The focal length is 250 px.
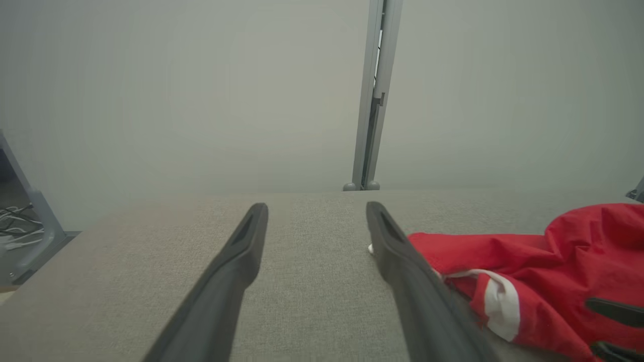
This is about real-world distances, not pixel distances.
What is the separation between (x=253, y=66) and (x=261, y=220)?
0.611 metres

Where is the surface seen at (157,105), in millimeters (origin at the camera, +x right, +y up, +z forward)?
(-420, 221, 626)

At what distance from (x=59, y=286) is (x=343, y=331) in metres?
0.315

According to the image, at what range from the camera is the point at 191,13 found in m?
0.536

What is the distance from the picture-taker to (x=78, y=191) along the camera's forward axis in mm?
730

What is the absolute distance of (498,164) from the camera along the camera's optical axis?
30.13 inches

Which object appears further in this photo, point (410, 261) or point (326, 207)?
point (326, 207)

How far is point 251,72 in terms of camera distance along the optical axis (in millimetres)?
603

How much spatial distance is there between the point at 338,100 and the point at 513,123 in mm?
522

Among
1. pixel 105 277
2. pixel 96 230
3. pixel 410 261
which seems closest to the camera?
pixel 410 261

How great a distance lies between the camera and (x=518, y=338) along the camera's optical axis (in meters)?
0.192

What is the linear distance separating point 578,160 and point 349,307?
0.991 meters

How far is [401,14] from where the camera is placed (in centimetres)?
56.6

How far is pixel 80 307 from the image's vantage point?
0.234 meters

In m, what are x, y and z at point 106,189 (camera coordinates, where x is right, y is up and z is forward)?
(-0.649, 0.006, 0.731)

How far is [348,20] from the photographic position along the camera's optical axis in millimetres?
560

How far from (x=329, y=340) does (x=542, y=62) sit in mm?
851

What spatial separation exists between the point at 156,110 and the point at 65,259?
45.5 cm

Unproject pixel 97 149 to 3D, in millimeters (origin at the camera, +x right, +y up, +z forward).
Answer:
(-623, 119, 669)

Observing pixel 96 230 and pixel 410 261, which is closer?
pixel 410 261

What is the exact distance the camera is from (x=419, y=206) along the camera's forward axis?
16.27 inches

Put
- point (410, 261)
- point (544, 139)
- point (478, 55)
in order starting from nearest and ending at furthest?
point (410, 261) → point (478, 55) → point (544, 139)

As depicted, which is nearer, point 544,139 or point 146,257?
point 146,257
